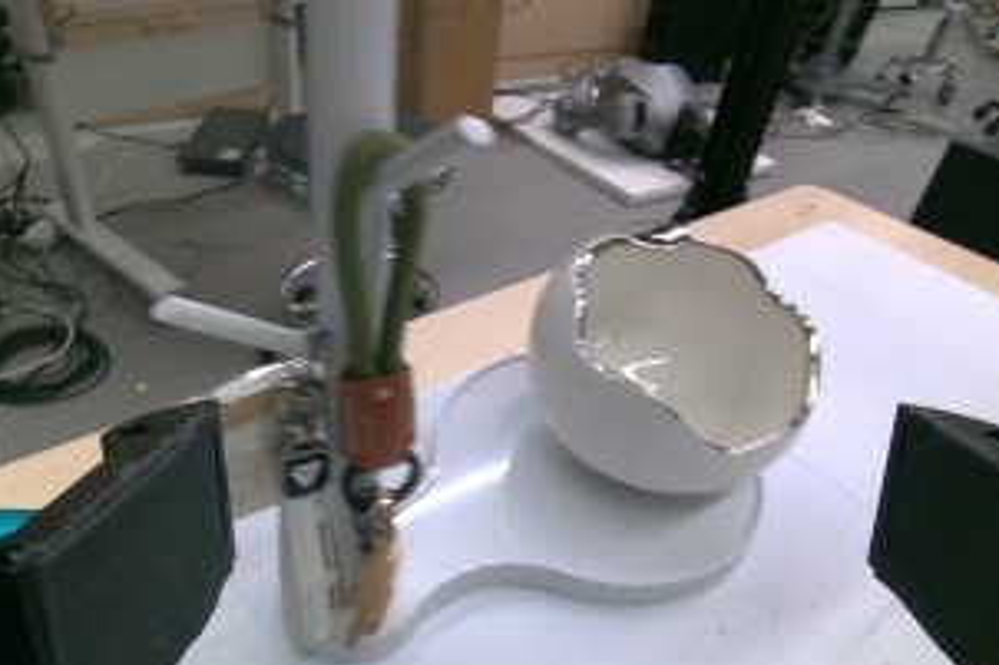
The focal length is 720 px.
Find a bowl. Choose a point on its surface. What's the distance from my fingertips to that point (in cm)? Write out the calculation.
Where the fingertips would meet: at (541, 444), depth ~ 11.4 cm
Bowl: at (673, 355), depth ~ 39.1 cm
Forward = object depth - fingertip depth = 39.1 - 11.4 = 27.7 cm
Right of the fingertips ~ 9.5 cm
Down from the fingertips ~ -3.0 cm
Straight-line distance = sqrt(forward**2 + right**2 + down**2) = sqrt(27.7**2 + 9.5**2 + (-3.0)**2) = 29.4 cm
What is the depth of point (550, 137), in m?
2.474
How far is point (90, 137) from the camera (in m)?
2.174
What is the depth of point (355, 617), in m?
0.258
